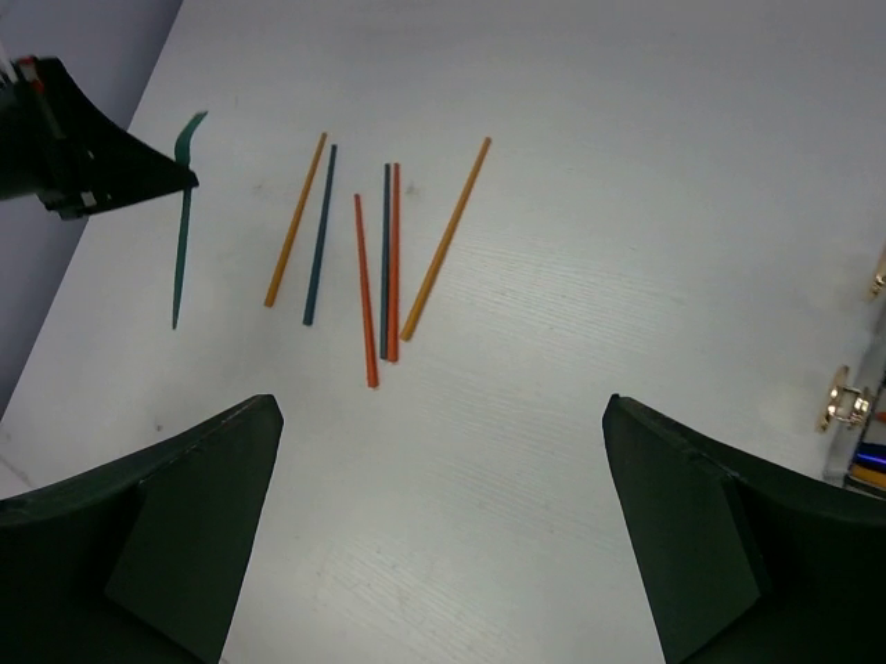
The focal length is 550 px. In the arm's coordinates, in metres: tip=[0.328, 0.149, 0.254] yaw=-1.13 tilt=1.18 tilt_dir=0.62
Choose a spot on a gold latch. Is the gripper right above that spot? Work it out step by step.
Gold latch: at (842, 401)
Going straight down, the gripper lands at: (598, 454)
Offset right in the picture: about 0.135 m
Offset up in the picture: about 0.021 m
Picture right, in the arm's axes = (cos(yaw), sin(yaw)) = (cos(-1.13), sin(-1.13)) = (0.427, -0.904)
Picture up, in the arm's axes = (-sin(yaw), cos(yaw)) = (0.904, 0.427)
Move = offset right * picture right + offset up * picture up = 0.135 * (0.427, -0.904) + 0.021 * (0.904, 0.427) = (0.077, -0.113) m
Goal = tip + move = (0.328, 0.149) + (0.077, -0.113) = (0.405, 0.036) m
Distance to move = sqrt(0.077^2 + (-0.113)^2) = 0.137 m
Lined up (within 0.02 m)? 0.137 >= 0.02, so no
